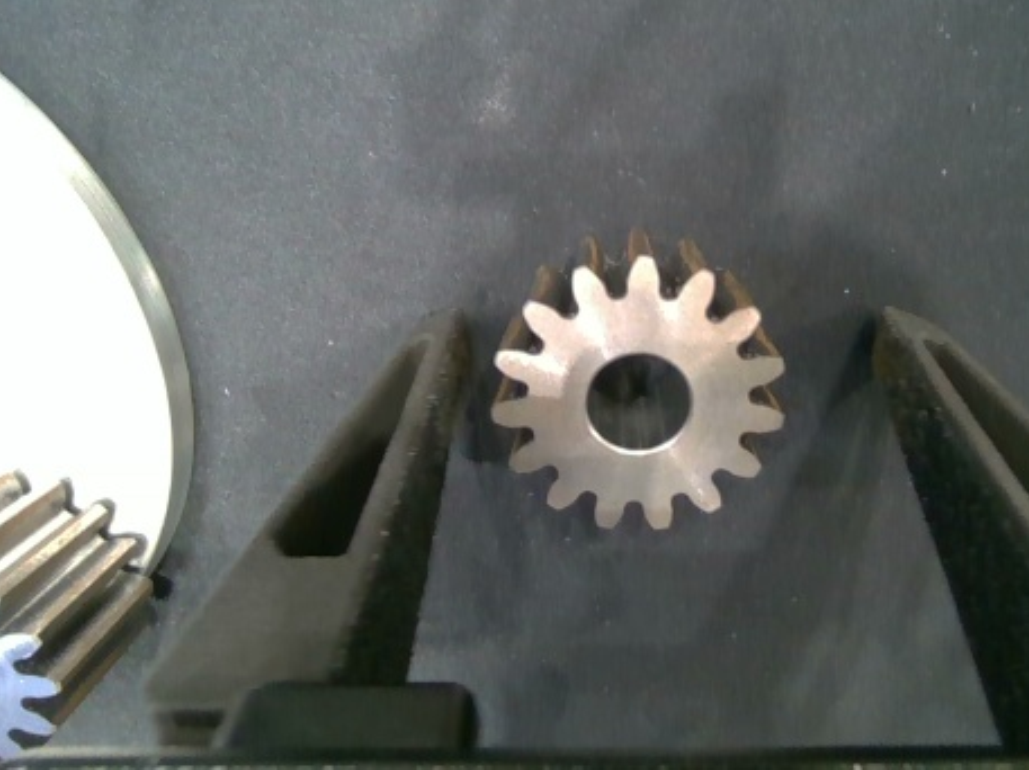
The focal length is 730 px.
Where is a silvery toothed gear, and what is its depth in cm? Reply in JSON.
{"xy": [654, 388], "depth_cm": 12.7}
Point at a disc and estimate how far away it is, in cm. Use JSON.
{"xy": [23, 327], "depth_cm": 11.9}
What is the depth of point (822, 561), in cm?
14.1
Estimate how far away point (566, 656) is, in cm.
15.0
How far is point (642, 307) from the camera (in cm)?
10.2
